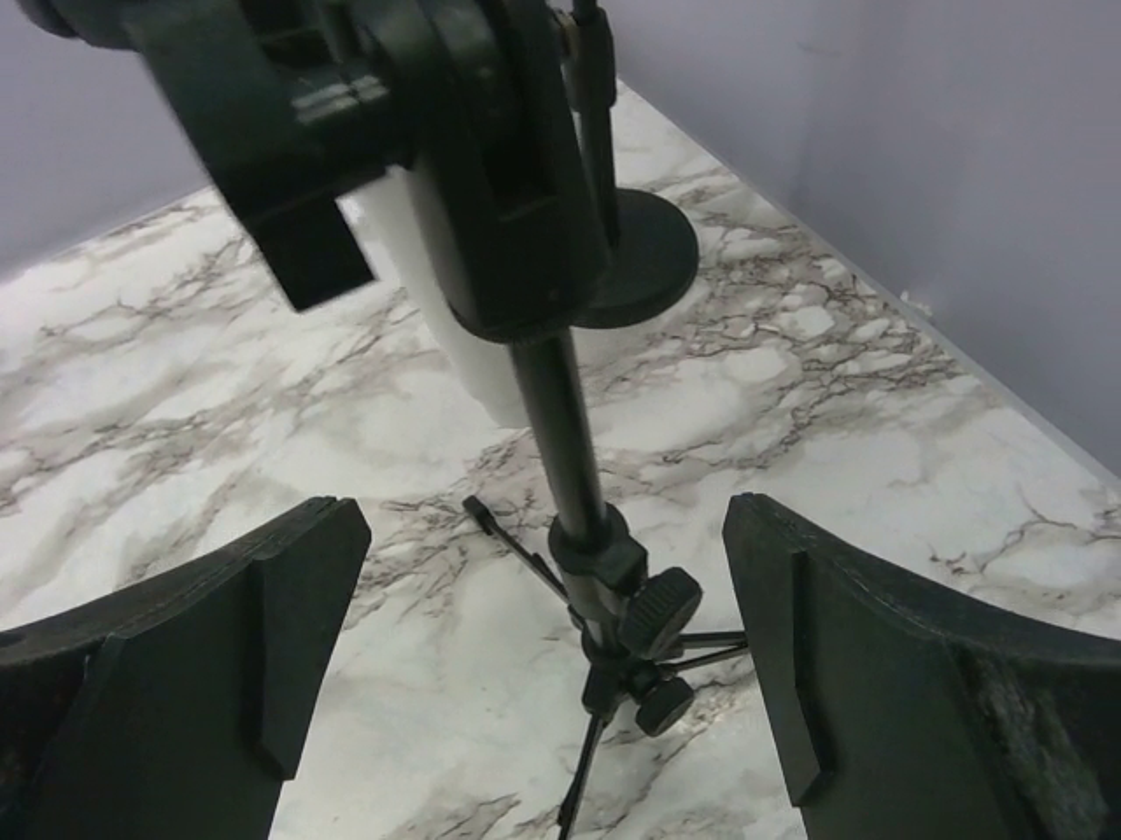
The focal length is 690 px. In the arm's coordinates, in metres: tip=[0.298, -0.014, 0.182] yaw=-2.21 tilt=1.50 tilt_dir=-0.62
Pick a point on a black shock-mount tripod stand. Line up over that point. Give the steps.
Black shock-mount tripod stand: pixel (302, 97)
Spot straight below the gripper: (549, 543)
Gap right in the picture: about 0.000 m
Gap up in the picture: about -0.013 m, after correcting for the viewing angle (in raw pixels, the point is above the landing spot)
Picture right, in the arm's axes = (cos(yaw), sin(yaw)) = (cos(-2.21), sin(-2.21)) = (-0.597, -0.803)
Picture up, in the arm's axes = (-sin(yaw), cos(yaw)) = (0.803, -0.597)
Move = gap right * picture right + gap up * picture up = 0.000 * (-0.597, -0.803) + (-0.013) * (0.803, -0.597) = (-0.010, 0.008) m
New position = tip + move = (0.298, -0.014) + (-0.010, 0.008) = (0.288, -0.006) m
Length of the move = sqrt((-0.010)^2 + 0.008^2) = 0.013 m
Lined up to begin with (within 0.02 m)? 0.013 < 0.02, so yes
